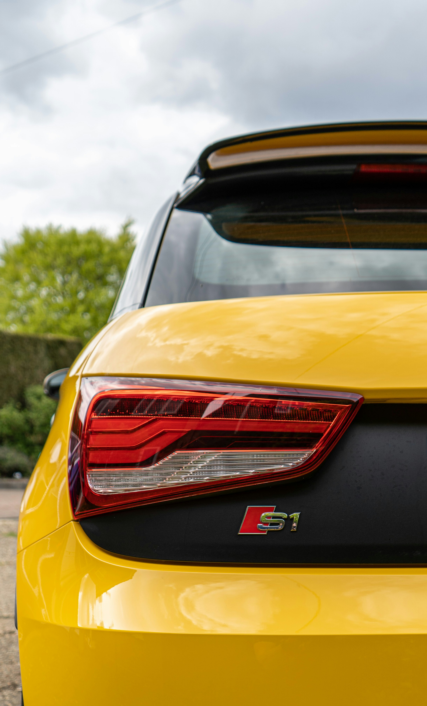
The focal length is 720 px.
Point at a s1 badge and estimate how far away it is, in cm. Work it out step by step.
Pixel: (265, 520)
Endpoints: (242, 522), (298, 517)
Apparent span = √((298 - 242)² + (522 - 517)²) = 56 px
True span ≈ 7.6 cm
Distance = focal length · true span / apparent span = 720 · 7.6 / 56 = 97.7 cm
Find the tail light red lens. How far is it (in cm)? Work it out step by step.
Pixel: (194, 439)
Endpoints: (71, 454), (353, 416)
Apparent span = √((353 - 71)² + (454 - 416)²) = 285 px
True span ≈ 38.5 cm
Distance = focal length · true span / apparent span = 720 · 38.5 / 285 = 97.3 cm
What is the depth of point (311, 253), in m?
1.297
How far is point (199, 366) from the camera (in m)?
0.994
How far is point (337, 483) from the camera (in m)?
0.981
